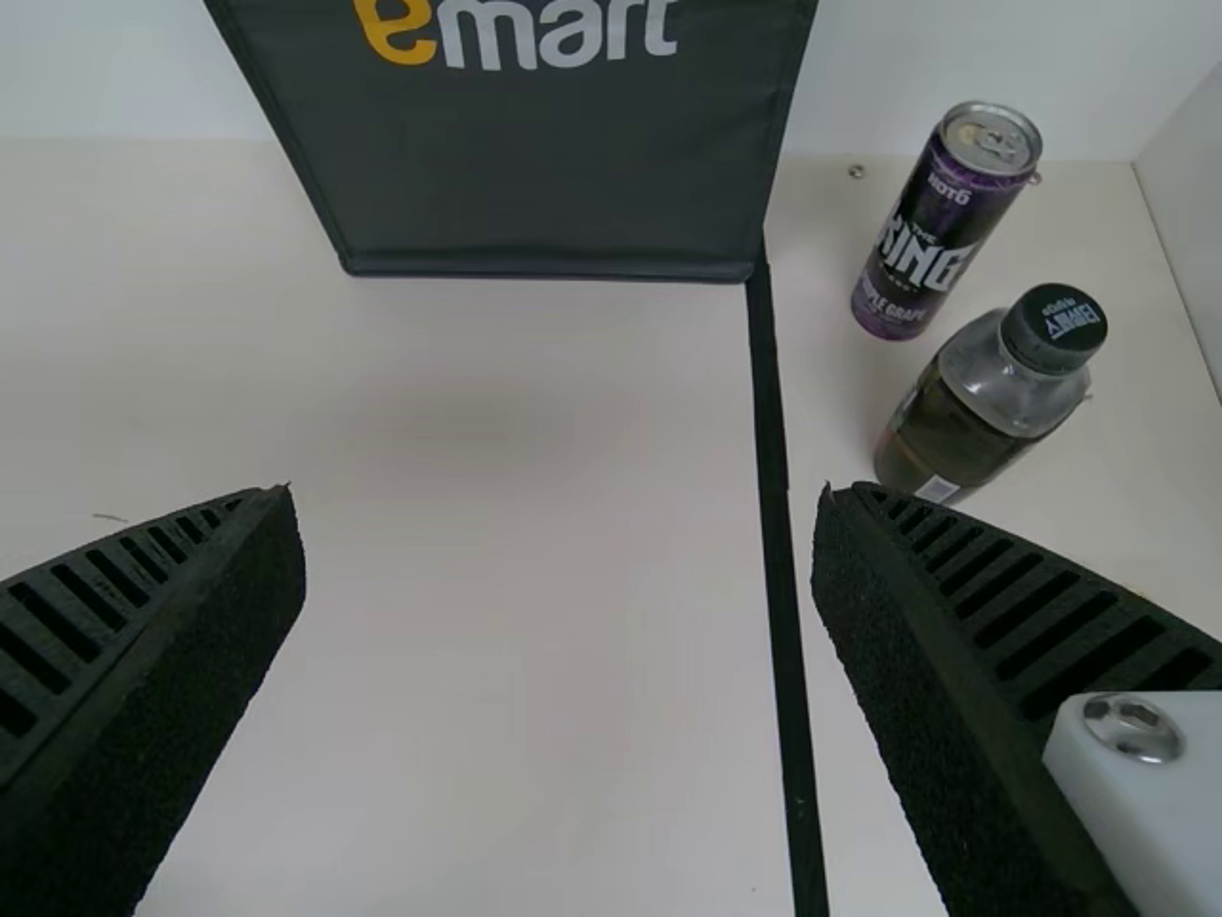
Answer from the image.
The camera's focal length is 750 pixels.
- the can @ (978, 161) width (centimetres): 5
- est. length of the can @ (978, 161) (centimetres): 15
